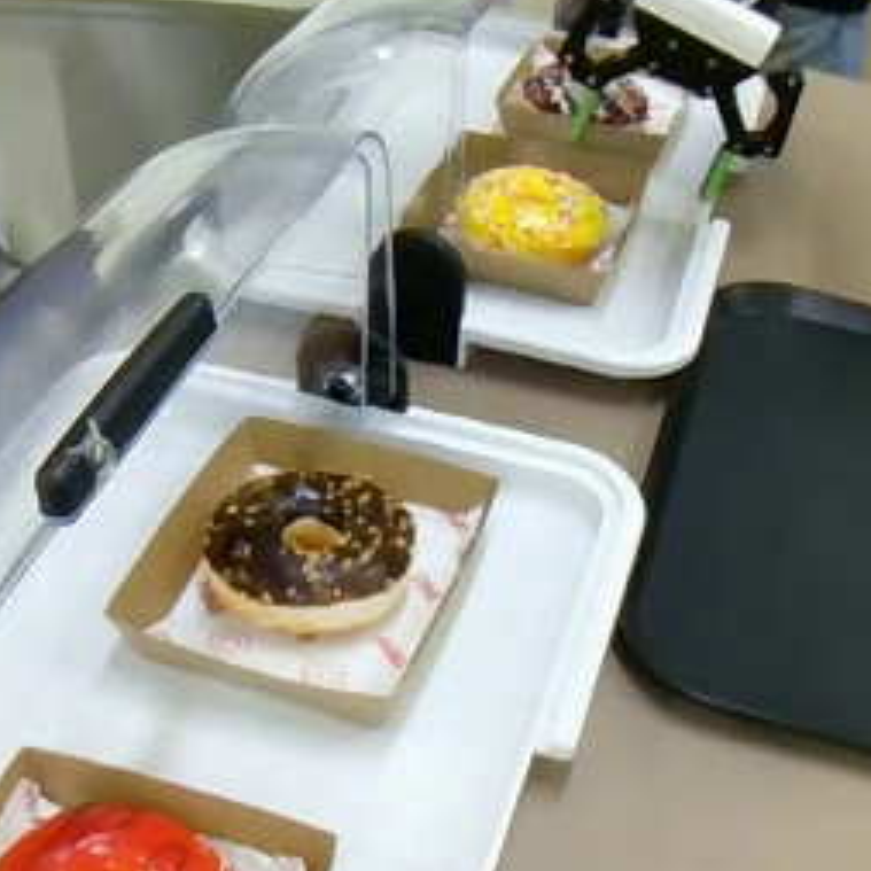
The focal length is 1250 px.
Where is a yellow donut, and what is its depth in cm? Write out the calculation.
Pixel: (518, 211)
Endpoints: (457, 198), (606, 226)
Span in the image = √((606 − 457)² + (226 − 198)²) = 152 px
True span ≈ 9.3 cm
Depth = focal length × true span / span in the image = 1250 × 9.3 / 152 = 76.5 cm
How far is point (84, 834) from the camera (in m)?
0.426
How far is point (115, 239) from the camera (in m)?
0.436
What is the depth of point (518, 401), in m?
0.664
